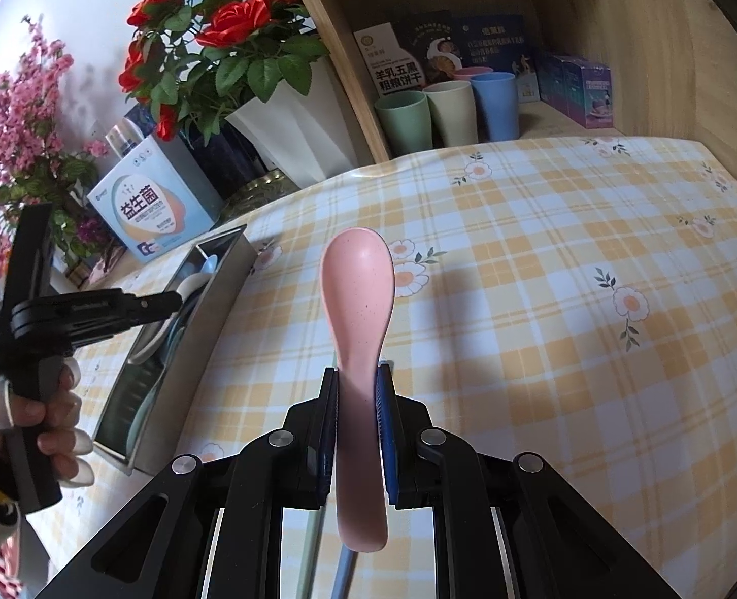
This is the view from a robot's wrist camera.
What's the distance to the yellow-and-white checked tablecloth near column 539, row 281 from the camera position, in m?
0.202 m
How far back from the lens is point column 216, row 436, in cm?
20.5 cm
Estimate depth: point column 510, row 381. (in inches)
6.5 in
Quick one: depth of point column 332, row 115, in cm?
35.0 cm
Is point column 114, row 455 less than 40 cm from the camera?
yes
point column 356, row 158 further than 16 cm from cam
yes
